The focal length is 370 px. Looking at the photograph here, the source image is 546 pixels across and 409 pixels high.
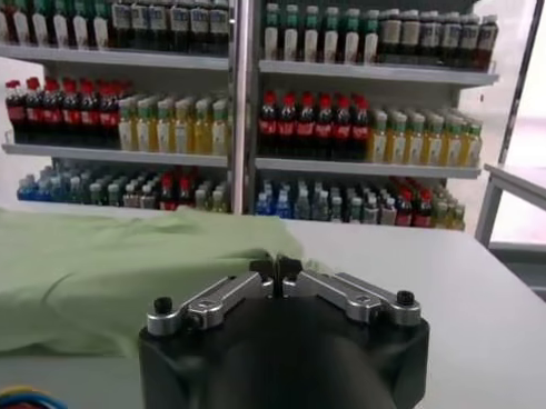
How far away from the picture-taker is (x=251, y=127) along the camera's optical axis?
1.339 meters

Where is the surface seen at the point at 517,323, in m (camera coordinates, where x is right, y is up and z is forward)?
(0.272, -0.133, 0.395)

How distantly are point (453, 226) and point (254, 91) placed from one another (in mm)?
967

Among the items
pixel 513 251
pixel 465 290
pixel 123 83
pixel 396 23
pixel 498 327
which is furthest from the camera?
pixel 513 251

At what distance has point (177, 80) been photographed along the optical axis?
5.500 feet

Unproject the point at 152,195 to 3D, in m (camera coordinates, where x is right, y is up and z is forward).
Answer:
(-0.488, 0.038, 1.503)

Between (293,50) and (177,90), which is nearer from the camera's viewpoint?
(293,50)

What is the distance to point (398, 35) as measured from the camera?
132.4 centimetres

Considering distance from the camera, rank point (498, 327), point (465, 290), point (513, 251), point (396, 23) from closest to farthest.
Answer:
point (498, 327)
point (465, 290)
point (396, 23)
point (513, 251)

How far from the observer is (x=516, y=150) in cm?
197.3

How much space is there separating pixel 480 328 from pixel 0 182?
2.669 meters

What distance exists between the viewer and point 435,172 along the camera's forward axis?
1416 millimetres

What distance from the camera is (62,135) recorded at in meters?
1.454

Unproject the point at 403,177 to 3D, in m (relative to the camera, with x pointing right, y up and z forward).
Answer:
(0.599, 0.125, 1.671)

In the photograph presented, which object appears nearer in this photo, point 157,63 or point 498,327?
point 498,327

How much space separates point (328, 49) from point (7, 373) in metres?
1.332

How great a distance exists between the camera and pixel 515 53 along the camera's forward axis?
1256 mm

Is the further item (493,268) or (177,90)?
(177,90)

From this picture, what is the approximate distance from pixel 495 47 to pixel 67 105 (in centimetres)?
164.0

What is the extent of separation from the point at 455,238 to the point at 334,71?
2.996 ft

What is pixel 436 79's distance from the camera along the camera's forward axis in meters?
1.328

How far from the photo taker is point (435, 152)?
1419mm

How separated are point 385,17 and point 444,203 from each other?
75.3 cm
